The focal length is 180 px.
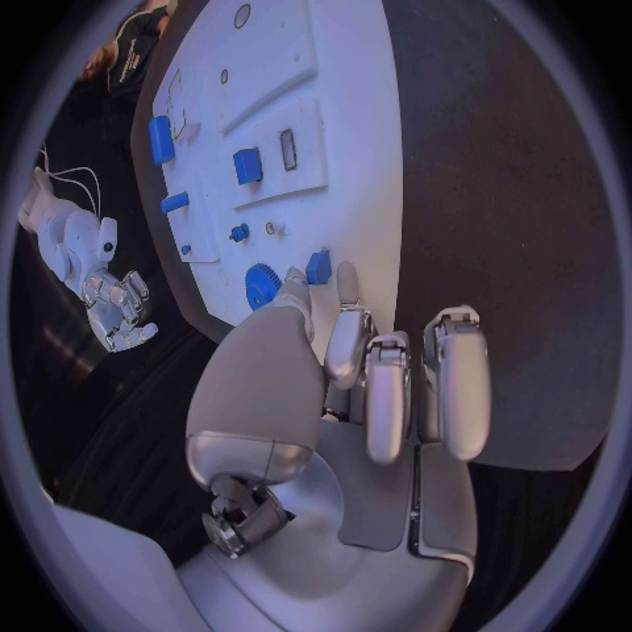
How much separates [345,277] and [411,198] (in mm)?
65

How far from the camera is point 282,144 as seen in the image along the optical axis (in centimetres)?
10.8

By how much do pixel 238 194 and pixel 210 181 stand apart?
0.064m

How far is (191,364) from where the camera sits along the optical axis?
2.133 feet

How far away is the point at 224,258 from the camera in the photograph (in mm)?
223

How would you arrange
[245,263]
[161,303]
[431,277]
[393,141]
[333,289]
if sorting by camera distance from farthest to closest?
[161,303] → [245,263] → [333,289] → [431,277] → [393,141]

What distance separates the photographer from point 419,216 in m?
0.099

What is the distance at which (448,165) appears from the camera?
7.5cm

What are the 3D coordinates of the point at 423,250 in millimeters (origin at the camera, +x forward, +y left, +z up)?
(108, -72, 37)

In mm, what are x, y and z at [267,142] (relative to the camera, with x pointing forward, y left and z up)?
(112, 41, 112)

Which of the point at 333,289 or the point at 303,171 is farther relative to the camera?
the point at 333,289

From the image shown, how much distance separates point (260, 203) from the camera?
0.152 metres

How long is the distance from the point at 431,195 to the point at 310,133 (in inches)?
3.43

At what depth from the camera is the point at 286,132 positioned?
10.2cm

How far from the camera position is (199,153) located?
15.4 cm

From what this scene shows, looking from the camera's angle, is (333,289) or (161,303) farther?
(161,303)

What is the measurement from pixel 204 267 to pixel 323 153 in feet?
0.847

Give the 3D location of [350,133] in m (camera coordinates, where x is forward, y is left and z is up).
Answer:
(0.092, -0.021, 0.097)

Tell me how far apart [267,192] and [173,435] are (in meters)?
0.664

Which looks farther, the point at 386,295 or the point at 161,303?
the point at 161,303

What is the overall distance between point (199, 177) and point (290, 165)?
0.509 feet

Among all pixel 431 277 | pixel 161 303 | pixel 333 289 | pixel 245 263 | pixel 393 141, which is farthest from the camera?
pixel 161 303

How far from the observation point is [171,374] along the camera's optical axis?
0.607 m
